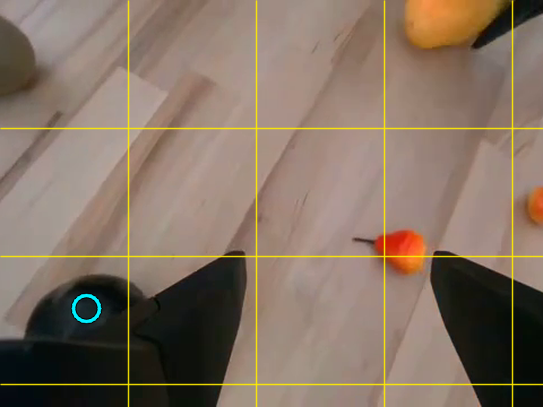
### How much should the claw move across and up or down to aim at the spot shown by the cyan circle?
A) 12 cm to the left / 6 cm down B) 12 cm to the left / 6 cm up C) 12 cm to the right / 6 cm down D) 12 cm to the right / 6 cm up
A

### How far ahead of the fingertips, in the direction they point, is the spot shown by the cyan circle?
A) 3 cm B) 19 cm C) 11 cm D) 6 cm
D

